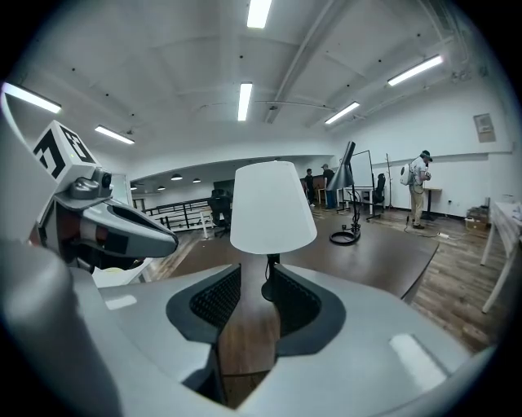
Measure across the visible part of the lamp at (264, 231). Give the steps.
Physical size ≈ 17.6 cm
Edges: (230, 243), (312, 216)
Size in pixels = √((312 − 230)² + (243 − 216)²) = 86 px
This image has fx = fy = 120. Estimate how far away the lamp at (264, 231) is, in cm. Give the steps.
Depth = focal length × physical size / size in pixels = 120 × 17.6 / 86 = 24.6 cm
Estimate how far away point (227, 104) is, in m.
2.493
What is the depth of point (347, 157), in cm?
53.8
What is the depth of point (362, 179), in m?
2.607
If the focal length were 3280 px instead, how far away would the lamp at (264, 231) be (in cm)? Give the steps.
Depth = focal length × physical size / size in pixels = 3280 × 17.6 / 86 = 671.3 cm
